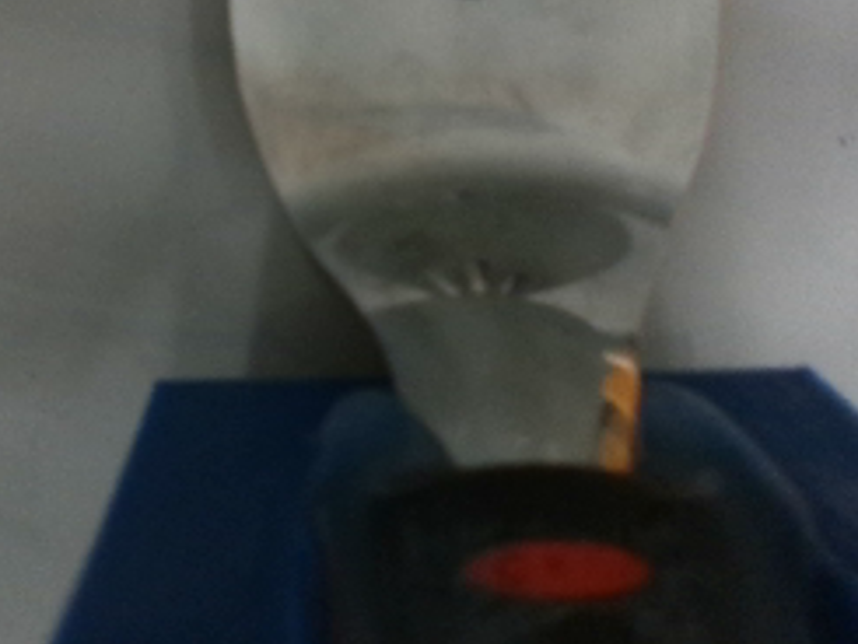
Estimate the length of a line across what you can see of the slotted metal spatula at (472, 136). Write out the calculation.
Actual span ≈ 3.6 cm
Edges: (257, 136), (702, 136)
Apparent span = 702 - 257 = 445 px
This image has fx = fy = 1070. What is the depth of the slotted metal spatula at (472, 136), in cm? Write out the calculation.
Depth = focal length · actual span / apparent span = 1070 · 3.6 / 445 = 8.7 cm
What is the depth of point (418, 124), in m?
0.09
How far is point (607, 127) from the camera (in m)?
0.09
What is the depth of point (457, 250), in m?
0.08
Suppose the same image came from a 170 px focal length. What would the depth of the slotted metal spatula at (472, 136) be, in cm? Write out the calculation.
Depth = focal length · actual span / apparent span = 170 · 3.6 / 445 = 1.4 cm
